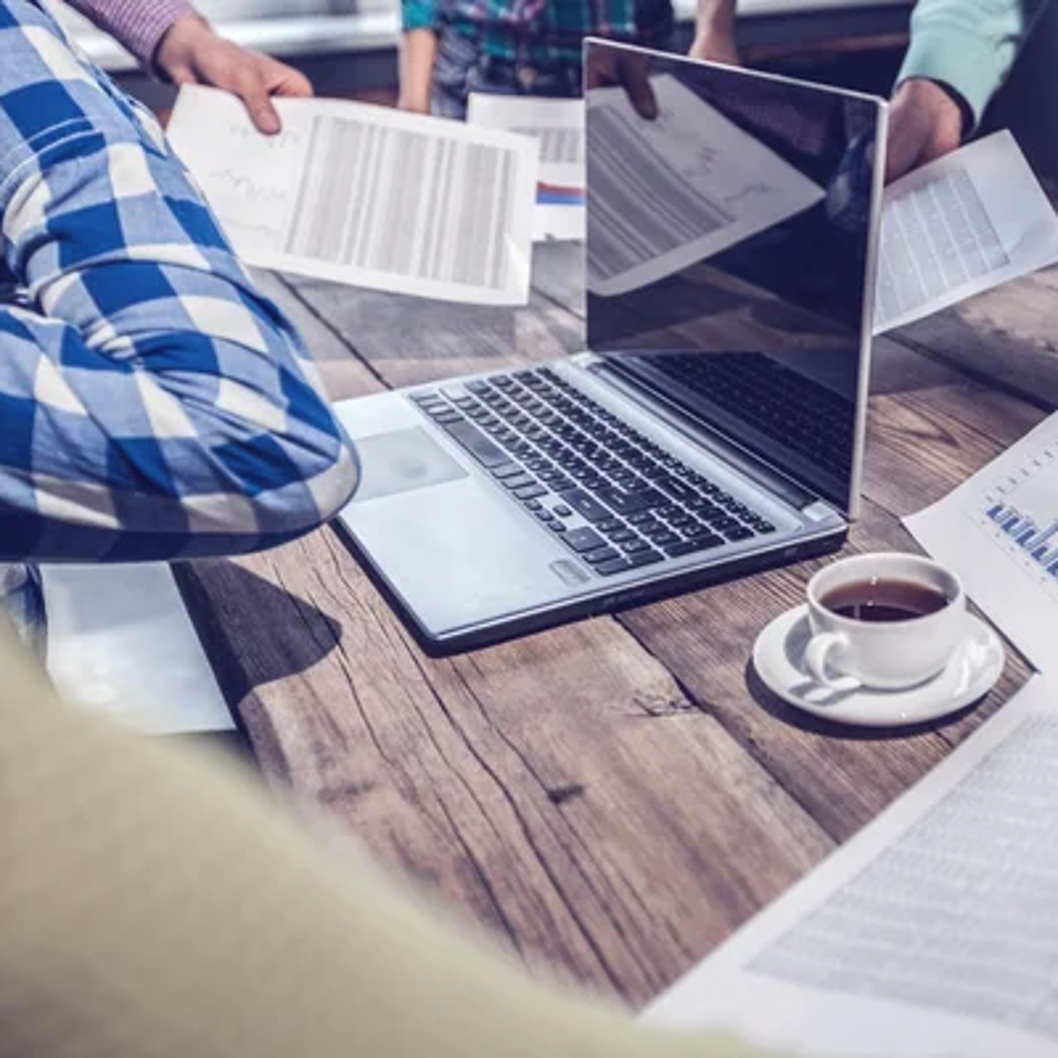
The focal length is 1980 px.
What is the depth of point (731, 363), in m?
1.194
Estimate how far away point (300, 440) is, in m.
0.972
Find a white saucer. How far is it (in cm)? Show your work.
Pixel: (868, 702)
Edge pixels: (755, 670), (995, 683)
Span in the image = √((995 − 755)² + (683 − 670)²) = 240 px
Real span ≈ 11.7 cm
Distance = focal length × real span / span in the image = 1980 × 11.7 / 240 = 96.5 cm
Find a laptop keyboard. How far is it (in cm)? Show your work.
Pixel: (588, 472)
Edge pixels: (421, 392), (752, 538)
Span in the image = √((752 − 421)² + (538 − 392)²) = 362 px
Real span ≈ 20.8 cm
Distance = focal length × real span / span in the image = 1980 × 20.8 / 362 = 113.8 cm
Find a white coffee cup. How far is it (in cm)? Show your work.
Pixel: (882, 641)
Edge pixels: (805, 651), (966, 601)
Span in the image = √((966 − 805)² + (651 − 601)²) = 169 px
Real span ≈ 8.0 cm
Distance = focal length × real span / span in the image = 1980 × 8.0 / 169 = 93.7 cm
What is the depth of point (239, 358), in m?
0.965
